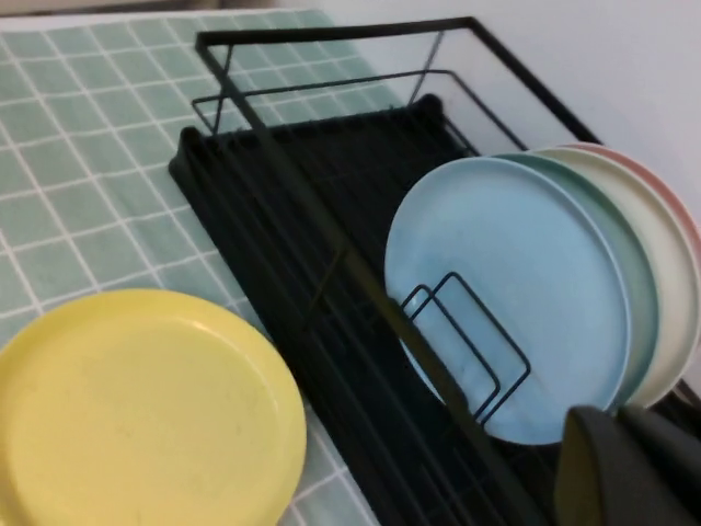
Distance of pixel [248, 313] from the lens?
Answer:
about 0.468 meters
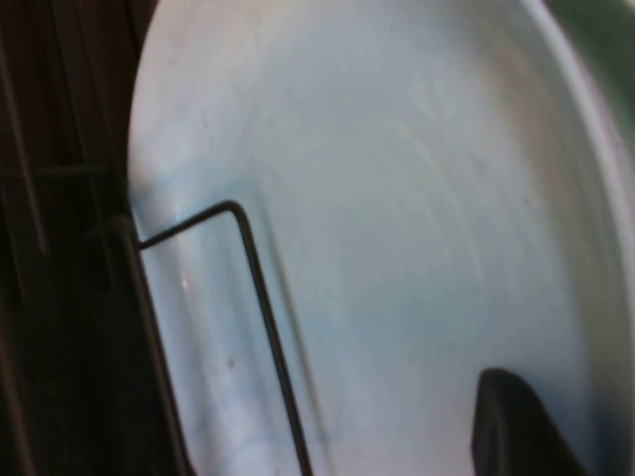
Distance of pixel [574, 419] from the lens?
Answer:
about 0.108 meters
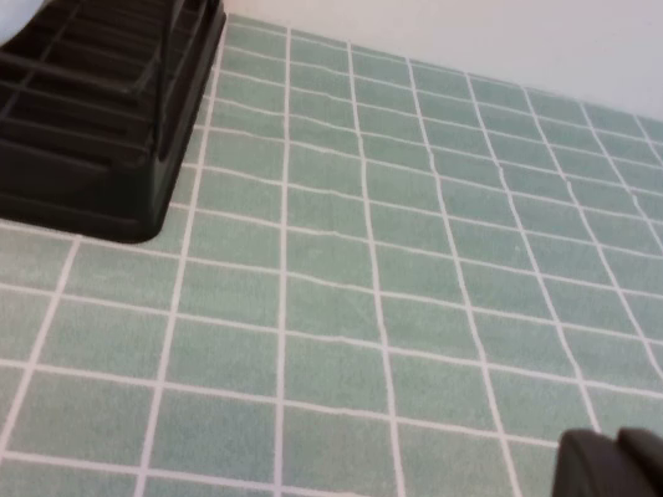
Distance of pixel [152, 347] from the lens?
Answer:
about 0.272 meters
